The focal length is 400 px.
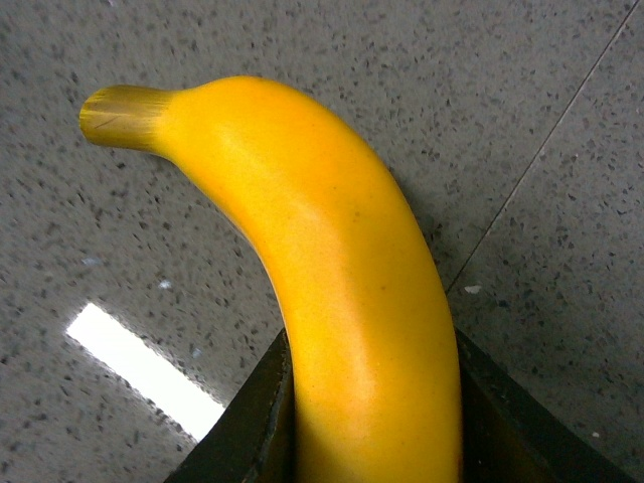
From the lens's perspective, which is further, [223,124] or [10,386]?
[10,386]

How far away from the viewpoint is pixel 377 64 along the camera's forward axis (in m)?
0.140

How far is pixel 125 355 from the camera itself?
0.388ft

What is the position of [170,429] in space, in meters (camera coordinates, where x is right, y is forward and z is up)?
(-0.043, 0.114, -0.052)

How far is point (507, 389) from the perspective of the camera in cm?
7.3

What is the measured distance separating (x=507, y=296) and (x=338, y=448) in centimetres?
7.8

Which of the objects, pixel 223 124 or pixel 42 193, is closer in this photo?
pixel 223 124

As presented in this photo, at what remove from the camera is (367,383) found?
2.74 inches

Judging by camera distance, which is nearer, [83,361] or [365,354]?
[365,354]

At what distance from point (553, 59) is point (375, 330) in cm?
12.9

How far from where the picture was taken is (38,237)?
126 mm

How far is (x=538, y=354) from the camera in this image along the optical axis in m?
0.119

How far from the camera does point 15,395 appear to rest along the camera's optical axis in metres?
0.116

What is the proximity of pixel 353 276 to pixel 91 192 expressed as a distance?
10.1 cm

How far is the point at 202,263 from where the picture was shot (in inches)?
4.88

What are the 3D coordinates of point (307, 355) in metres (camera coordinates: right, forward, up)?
(-0.003, 0.075, -0.021)

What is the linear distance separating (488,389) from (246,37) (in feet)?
0.444

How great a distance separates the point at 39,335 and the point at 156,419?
0.145 ft

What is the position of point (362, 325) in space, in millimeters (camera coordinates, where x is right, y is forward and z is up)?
(7, 72, -14)

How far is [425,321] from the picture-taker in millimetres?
75
